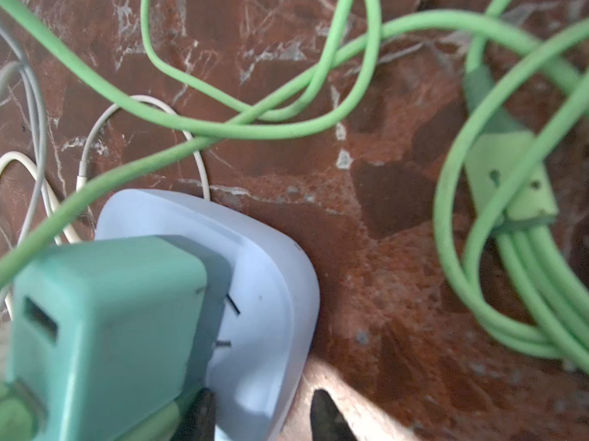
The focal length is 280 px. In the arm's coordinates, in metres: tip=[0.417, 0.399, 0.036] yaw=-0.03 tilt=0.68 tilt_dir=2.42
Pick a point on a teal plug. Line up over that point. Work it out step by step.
Teal plug: pixel (111, 326)
Where the gripper would land: (257, 401)
Gap right in the image ≈ -0.003 m
Gap up in the image ≈ 0.037 m
Image right, in the arm's axes = (cos(yaw), sin(yaw)) = (cos(-0.03), sin(-0.03)) = (1.000, -0.030)
Image up, in the arm's axes = (-sin(yaw), cos(yaw)) = (0.030, 1.000)
Move = gap right × image right + gap up × image up = -0.003 × (1.000, -0.030) + 0.037 × (0.030, 1.000) = (-0.002, 0.037) m
New position = tip + move = (0.417, 0.399) + (-0.002, 0.037) = (0.415, 0.436) m
Length of the move = √((-0.002)² + 0.037²) = 0.037 m
Already lined up (within 0.02 m)? 0.037 ≥ 0.02, so no
